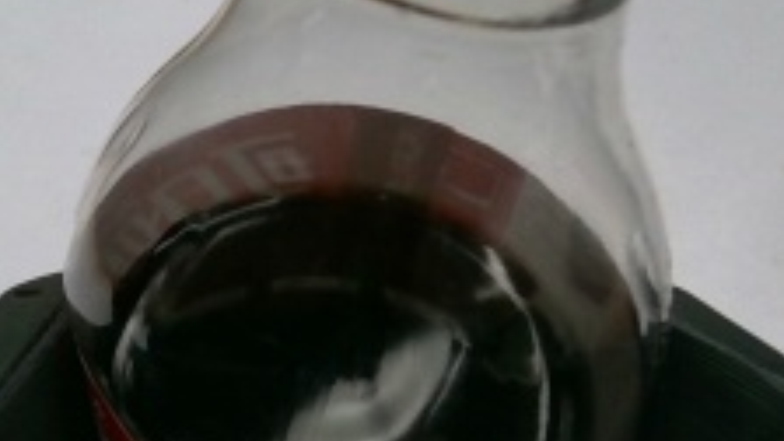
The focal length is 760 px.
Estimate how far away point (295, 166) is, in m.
0.068
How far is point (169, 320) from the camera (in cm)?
7.4
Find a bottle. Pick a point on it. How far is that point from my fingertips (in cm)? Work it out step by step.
Where the fingertips would meet: at (355, 329), depth ≈ 11.2 cm
Bottle: at (365, 264), depth ≈ 6.8 cm
Forward = object depth - fingertip depth = 6.8 - 11.2 = -4.4 cm
Right of the fingertips ≈ -0.3 cm
Down from the fingertips ≈ -0.7 cm
Straight-line distance = √(forward² + right² + down²) = √((-4.4)² + (-0.3)² + (-0.7)²) = 4.5 cm
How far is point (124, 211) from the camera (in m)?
0.076
